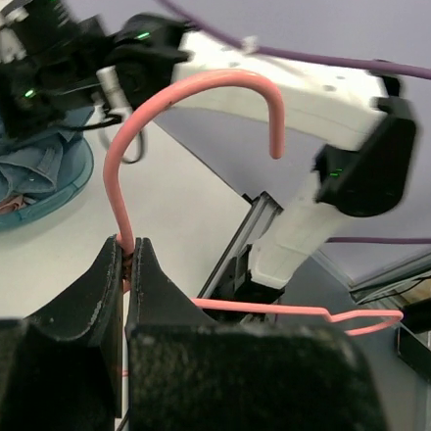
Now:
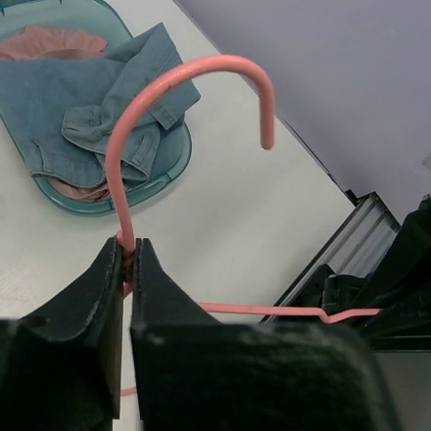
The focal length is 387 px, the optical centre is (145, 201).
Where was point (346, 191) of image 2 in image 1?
[242, 195]
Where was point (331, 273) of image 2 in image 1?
[240, 264]
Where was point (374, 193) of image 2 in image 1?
[265, 192]
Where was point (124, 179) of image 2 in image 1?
[31, 193]
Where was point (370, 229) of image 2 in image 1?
[267, 223]
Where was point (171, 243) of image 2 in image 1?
[88, 254]
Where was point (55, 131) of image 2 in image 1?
out of view
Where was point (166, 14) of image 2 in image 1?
hidden
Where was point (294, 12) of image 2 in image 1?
hidden
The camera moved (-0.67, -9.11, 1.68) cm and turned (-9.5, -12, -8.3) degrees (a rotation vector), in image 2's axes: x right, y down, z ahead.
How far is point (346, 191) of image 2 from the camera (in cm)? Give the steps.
In image 1: (242, 195)
Lens distortion: small
Corrected for the turn = (242, 195) rotated by (9.5, 12, 8.3) degrees = (341, 149)
Parallax in y = 149 − 191 = -42 px
Pixels from centre = 149 − 201 = -52 px
Depth = (focal length × move down − pixels from centre × move ahead) ÷ parallax = (387 × (-9.11) − (-52) × 1.68) ÷ (-42) = (-3525.57 − (-87.36)) ÷ (-42) = -3438.21 ÷ (-42) = 81.9 cm
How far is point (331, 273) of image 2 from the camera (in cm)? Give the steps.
In image 1: (240, 264)
Lens distortion: small
Corrected for the turn = (240, 264) rotated by (9.5, 12, 8.3) degrees = (323, 221)
Parallax in y = 221 − 273 = -52 px
Pixels from centre = 221 − 201 = 20 px
Depth = (focal length × move down − pixels from centre × move ahead) ÷ parallax = (387 × (-9.11) − 20 × 1.68) ÷ (-52) = (-3525.57 − 33.6) ÷ (-52) = -3559.17 ÷ (-52) = 68.4 cm
